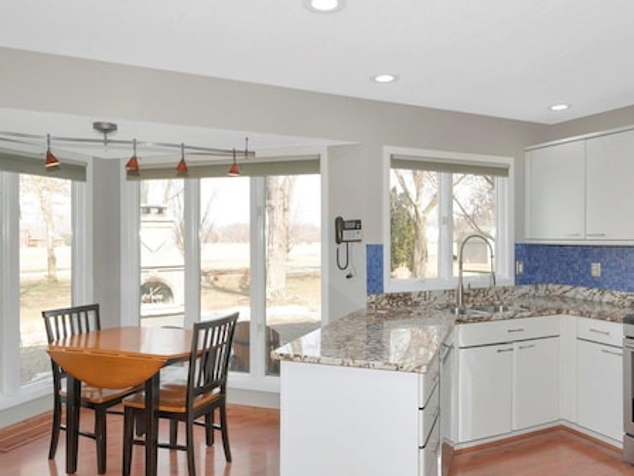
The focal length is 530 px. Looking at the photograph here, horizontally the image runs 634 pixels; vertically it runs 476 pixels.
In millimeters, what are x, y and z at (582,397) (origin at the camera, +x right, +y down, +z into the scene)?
(1787, 1071, 3441)

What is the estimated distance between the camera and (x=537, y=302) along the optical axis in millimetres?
3932

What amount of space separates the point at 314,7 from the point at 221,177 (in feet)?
7.16

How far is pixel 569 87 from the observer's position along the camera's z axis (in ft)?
10.6

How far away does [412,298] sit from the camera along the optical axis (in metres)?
3.79

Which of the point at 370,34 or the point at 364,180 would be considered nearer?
the point at 370,34

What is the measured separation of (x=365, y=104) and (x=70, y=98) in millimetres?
1829

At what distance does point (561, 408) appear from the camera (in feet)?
11.7

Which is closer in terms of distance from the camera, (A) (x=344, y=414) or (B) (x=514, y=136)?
(A) (x=344, y=414)

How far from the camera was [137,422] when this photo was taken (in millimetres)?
3507

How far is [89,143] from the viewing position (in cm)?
350

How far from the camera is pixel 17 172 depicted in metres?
3.76

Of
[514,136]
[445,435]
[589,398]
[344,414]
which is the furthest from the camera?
[514,136]

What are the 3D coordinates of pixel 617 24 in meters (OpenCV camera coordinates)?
(1.34, -0.95, 2.28)

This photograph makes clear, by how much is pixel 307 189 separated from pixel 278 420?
5.72 ft

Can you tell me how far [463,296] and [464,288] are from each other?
0.09m

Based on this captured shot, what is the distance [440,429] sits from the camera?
2.65 meters

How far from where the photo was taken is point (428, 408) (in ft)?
7.42

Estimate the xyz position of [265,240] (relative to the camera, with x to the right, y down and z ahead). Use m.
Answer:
(-0.40, 0.02, 4.18)

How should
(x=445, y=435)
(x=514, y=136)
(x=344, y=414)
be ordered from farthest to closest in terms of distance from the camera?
(x=514, y=136)
(x=445, y=435)
(x=344, y=414)

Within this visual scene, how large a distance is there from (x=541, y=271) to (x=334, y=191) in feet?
6.37

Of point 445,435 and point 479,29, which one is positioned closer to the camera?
point 479,29

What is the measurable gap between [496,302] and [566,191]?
100cm
